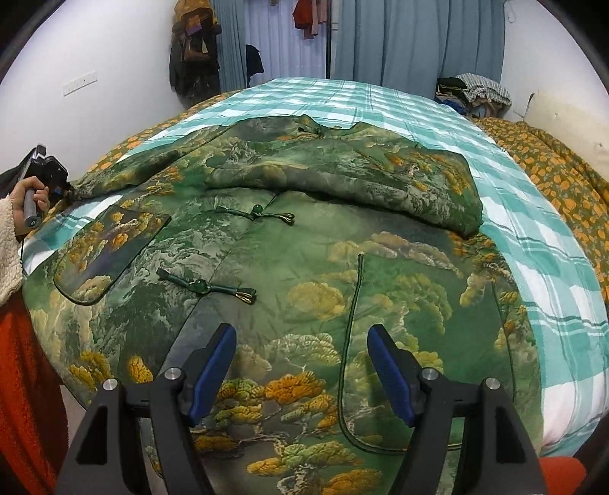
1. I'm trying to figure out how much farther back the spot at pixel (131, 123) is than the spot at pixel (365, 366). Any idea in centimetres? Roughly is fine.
128 centimeters
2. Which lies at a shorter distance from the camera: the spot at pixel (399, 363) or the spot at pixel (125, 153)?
the spot at pixel (399, 363)
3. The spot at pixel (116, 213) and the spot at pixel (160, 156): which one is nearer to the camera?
the spot at pixel (116, 213)
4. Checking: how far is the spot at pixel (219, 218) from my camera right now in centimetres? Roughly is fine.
23 centimeters
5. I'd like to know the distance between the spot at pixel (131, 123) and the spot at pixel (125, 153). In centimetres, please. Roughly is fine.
168 centimeters
